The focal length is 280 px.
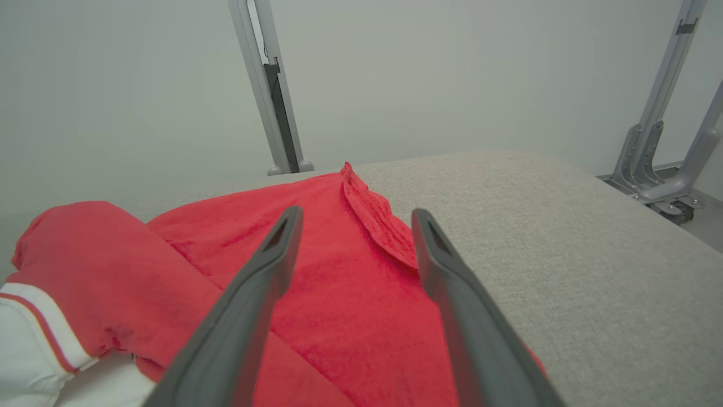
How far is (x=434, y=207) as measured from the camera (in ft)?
0.955

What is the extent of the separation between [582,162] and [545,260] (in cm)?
83.7

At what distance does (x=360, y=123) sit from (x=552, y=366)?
0.667 meters

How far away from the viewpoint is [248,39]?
0.597 m

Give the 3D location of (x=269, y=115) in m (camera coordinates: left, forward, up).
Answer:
(0.230, 0.684, 0.268)

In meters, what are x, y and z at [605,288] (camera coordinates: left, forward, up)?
(-0.173, 0.193, -0.046)

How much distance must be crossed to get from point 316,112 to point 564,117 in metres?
0.674

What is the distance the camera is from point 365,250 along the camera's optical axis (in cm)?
23.4

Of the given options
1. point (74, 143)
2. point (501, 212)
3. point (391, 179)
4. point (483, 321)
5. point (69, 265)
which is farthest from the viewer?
point (74, 143)

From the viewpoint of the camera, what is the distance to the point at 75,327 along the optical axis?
159mm

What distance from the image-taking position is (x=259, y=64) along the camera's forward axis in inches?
24.72

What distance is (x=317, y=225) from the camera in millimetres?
271

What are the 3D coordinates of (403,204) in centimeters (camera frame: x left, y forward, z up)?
(-4.4, 30.1, 2.2)

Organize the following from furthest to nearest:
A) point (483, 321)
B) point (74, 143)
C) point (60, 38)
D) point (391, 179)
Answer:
point (74, 143)
point (60, 38)
point (391, 179)
point (483, 321)

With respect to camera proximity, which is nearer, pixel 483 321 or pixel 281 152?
pixel 483 321

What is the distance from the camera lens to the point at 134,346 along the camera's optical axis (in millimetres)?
165

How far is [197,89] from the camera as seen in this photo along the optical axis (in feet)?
2.067

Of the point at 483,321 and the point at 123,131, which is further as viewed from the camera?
the point at 123,131

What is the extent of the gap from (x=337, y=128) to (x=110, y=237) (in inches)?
22.72

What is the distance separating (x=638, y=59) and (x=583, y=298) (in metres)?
0.885

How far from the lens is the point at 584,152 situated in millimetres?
815

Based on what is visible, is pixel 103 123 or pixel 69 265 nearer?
pixel 69 265

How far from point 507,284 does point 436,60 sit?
2.055 ft
